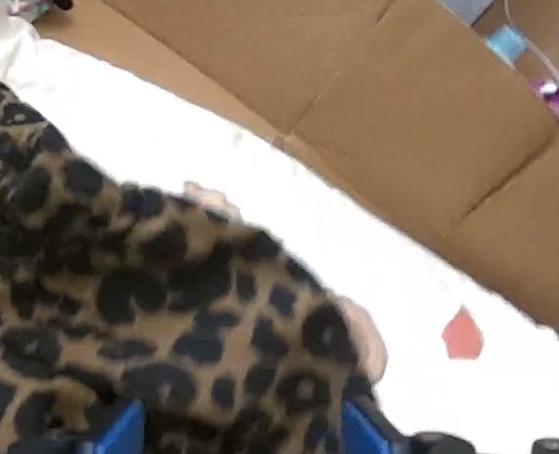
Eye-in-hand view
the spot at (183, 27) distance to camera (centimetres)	53.8
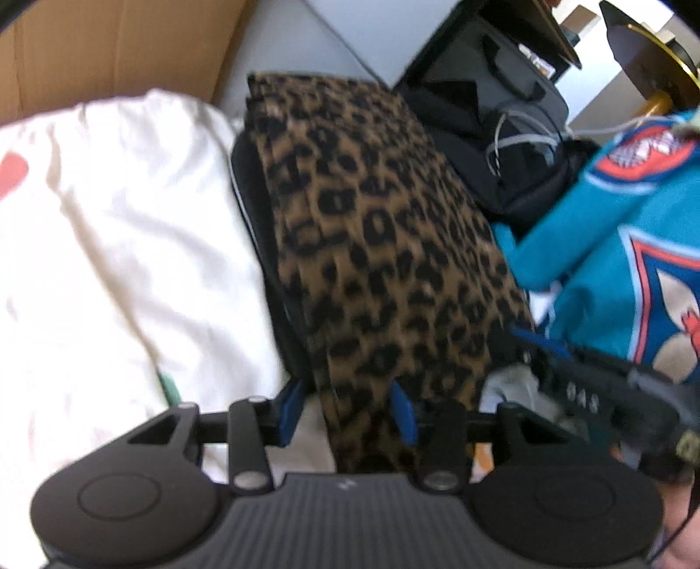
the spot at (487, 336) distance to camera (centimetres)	21.3
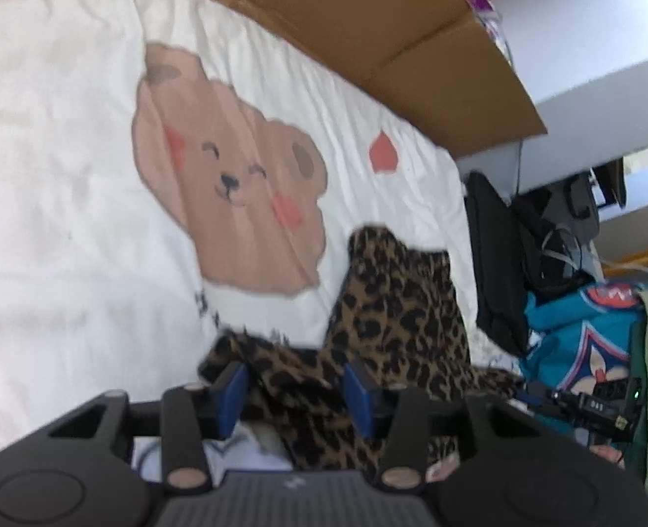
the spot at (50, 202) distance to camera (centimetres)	15.7
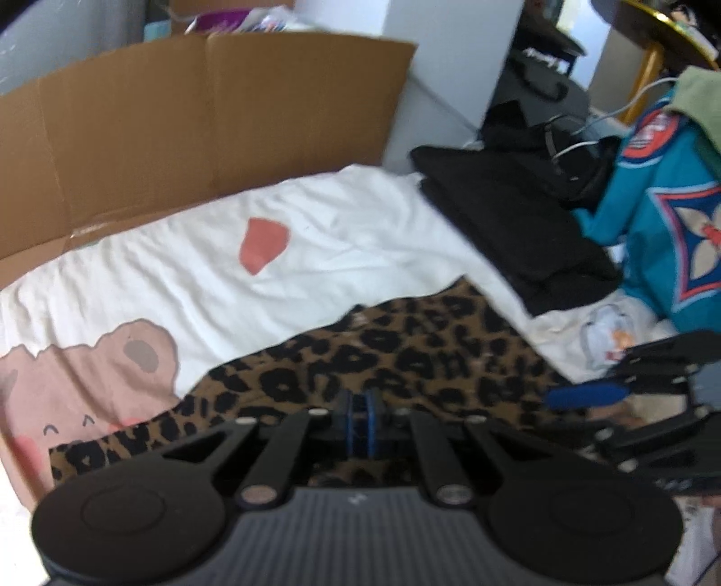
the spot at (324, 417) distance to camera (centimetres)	10.0
